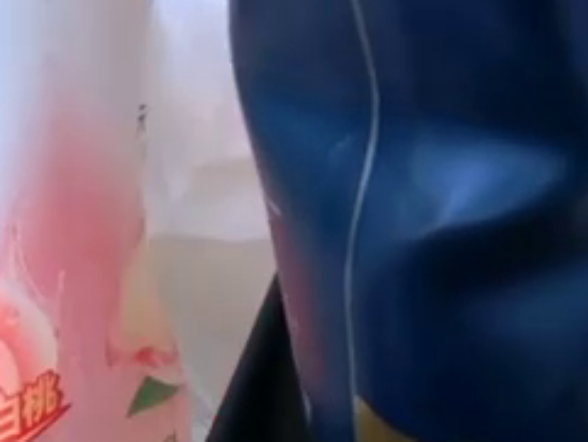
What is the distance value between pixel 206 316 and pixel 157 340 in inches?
3.59

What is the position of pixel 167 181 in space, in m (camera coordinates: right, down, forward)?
(-0.043, -0.013, 0.282)

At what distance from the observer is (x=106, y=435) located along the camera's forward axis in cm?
17.0

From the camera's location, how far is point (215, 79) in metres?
0.276

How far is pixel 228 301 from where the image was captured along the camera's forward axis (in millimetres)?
282

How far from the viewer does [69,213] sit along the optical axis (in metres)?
0.154

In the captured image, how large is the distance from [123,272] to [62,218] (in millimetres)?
21

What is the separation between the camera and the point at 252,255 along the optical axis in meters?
0.297

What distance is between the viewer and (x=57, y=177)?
14.9 centimetres

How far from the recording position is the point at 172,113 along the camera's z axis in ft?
0.909

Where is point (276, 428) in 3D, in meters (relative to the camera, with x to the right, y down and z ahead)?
(-0.002, 0.023, 0.086)

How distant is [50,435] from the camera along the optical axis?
0.534 ft

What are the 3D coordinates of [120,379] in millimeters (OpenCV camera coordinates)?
(-36, 34, 171)

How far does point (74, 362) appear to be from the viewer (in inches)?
6.40
